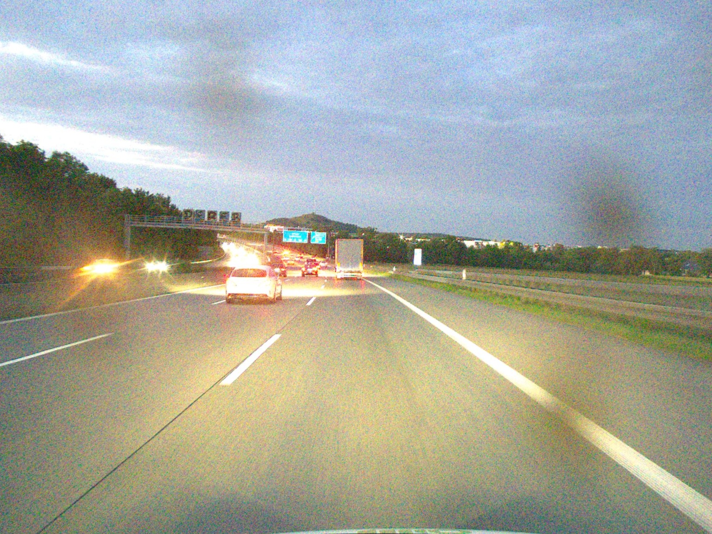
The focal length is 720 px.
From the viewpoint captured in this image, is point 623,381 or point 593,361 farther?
point 593,361

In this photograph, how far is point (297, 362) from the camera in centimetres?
1126

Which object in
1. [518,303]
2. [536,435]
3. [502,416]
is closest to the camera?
[536,435]

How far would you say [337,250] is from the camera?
6732 centimetres

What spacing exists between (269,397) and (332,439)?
2191 millimetres

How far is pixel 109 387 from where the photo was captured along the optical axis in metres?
8.86

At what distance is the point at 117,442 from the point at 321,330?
10.6m

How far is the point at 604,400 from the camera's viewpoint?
8245mm

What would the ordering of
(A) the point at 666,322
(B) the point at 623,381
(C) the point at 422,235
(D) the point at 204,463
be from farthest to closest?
(C) the point at 422,235 → (A) the point at 666,322 → (B) the point at 623,381 → (D) the point at 204,463

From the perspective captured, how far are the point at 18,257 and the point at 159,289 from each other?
50.3 meters

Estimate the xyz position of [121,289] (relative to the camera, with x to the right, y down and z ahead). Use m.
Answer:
(-9.57, 0.86, 29.62)

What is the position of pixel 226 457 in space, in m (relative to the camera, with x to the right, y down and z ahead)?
(-1.01, 1.43, 5.69)

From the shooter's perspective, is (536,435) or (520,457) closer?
(520,457)

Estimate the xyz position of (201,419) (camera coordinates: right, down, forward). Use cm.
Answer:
(-150, 142, 706)

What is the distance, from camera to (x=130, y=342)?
13681mm

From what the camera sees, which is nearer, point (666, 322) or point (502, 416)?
point (502, 416)

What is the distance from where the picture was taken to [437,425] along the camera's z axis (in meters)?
6.88

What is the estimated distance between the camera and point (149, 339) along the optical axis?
47.3ft

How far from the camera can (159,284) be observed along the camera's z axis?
3548 cm

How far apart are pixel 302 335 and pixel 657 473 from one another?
10.5m

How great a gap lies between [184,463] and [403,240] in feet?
225

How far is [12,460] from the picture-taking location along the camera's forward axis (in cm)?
564

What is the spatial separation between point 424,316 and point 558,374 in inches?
436
